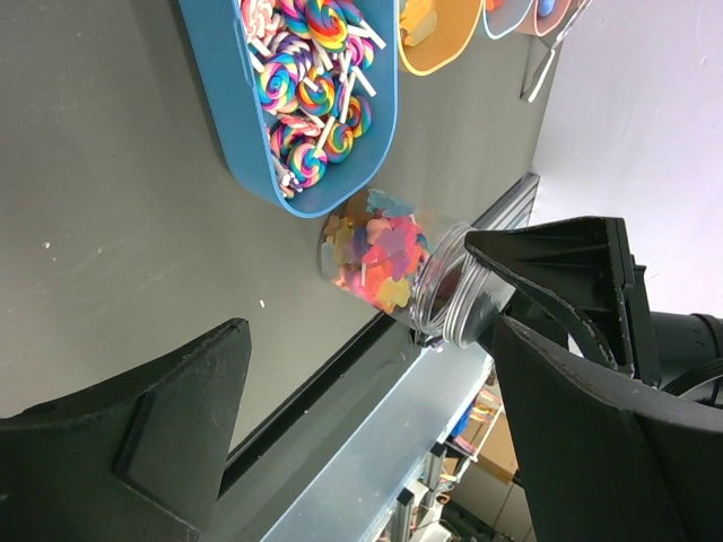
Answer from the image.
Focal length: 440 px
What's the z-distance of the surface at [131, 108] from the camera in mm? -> Looks like 183 millimetres.
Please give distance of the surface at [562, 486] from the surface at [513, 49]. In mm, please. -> Somewhere around 492 millimetres.
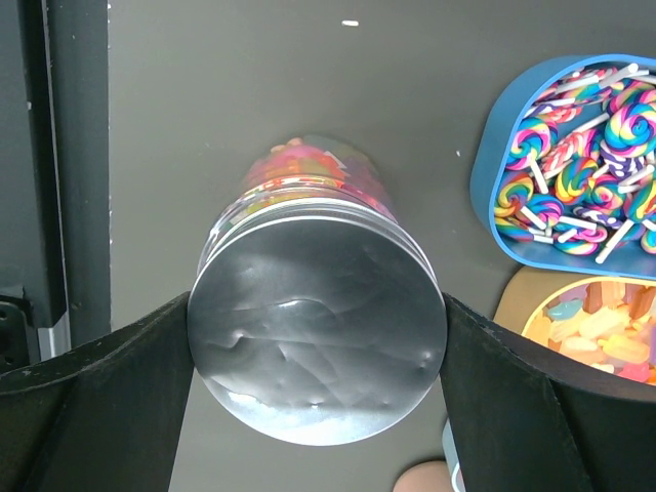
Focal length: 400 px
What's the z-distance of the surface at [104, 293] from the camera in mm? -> Looks like 278 millimetres.
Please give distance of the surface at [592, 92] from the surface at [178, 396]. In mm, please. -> Somewhere around 213 millimetres.
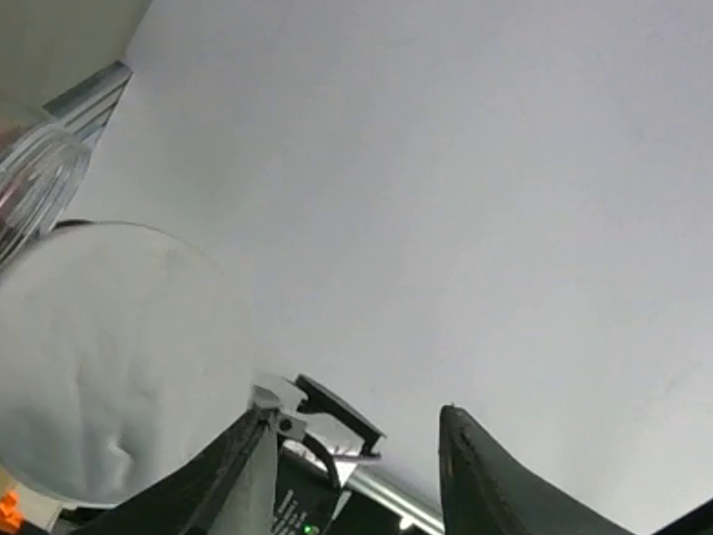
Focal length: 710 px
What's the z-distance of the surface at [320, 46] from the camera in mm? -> Looks like 740 millimetres.
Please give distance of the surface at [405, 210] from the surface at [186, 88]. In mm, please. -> Somewhere around 272 millimetres.
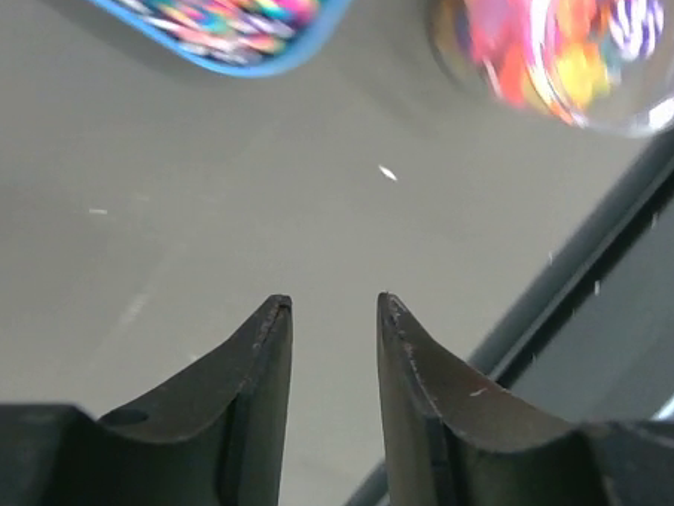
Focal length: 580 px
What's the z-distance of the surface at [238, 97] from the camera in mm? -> Looks like 268 millimetres.
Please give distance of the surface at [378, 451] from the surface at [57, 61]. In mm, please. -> Somewhere around 284 millimetres.
